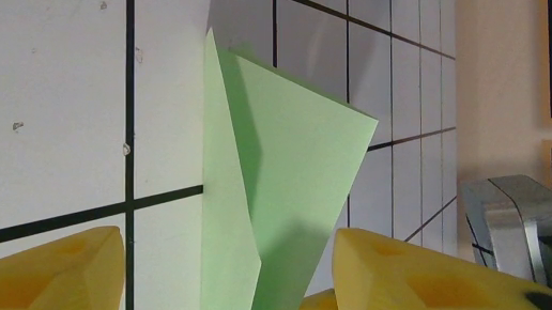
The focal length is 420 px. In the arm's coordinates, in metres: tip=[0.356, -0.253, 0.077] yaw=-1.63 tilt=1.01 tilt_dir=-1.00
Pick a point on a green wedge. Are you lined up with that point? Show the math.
Green wedge: at (281, 188)
Spot straight below the gripper: (60, 209)
Offset right in the image ≈ 0.058 m
Offset up in the image ≈ 0.003 m
Image right, in the arm's axes = (cos(yaw), sin(yaw)) = (cos(-1.63), sin(-1.63)) = (-0.059, -0.998)
Image up, in the arm's axes = (-sin(yaw), cos(yaw)) = (0.998, -0.059)
Move = offset right * image right + offset up * image up = 0.058 * (-0.059, -0.998) + 0.003 * (0.998, -0.059) = (0.000, -0.058) m
New position = tip + move = (0.356, -0.253) + (0.000, -0.058) = (0.356, -0.311) m
Length of the move = sqrt(0.000^2 + (-0.058)^2) = 0.058 m
Lined up (within 0.02 m)? 0.058 >= 0.02, so no
